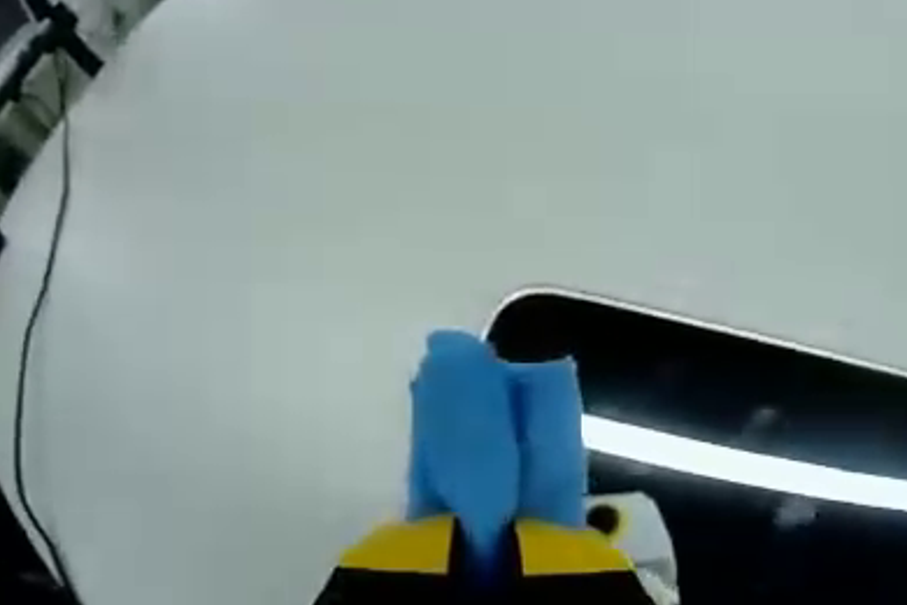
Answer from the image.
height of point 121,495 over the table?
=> It's 0.000 metres up.
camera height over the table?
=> It's 0.146 metres up.
